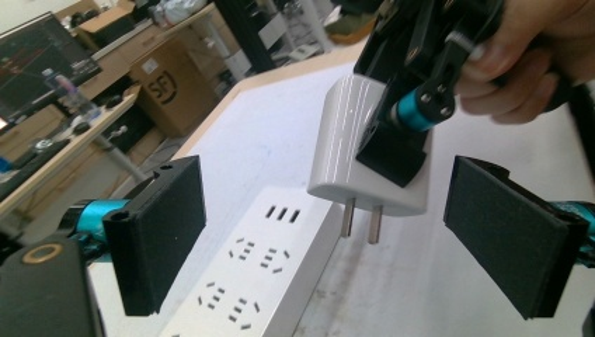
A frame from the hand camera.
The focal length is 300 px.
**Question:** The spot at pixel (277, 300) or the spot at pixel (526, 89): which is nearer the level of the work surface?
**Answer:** spot at pixel (277, 300)

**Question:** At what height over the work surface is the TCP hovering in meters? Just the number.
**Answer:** 0.127

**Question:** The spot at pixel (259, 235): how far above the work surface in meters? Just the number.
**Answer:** 0.030

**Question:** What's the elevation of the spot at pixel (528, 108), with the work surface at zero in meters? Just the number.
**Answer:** 0.066

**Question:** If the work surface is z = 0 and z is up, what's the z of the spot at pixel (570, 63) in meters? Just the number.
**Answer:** 0.081

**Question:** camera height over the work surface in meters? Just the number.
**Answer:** 0.197

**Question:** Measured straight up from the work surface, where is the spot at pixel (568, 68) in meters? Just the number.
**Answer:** 0.078

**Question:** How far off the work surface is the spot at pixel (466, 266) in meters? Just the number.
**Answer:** 0.000

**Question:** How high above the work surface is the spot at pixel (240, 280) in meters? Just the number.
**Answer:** 0.030

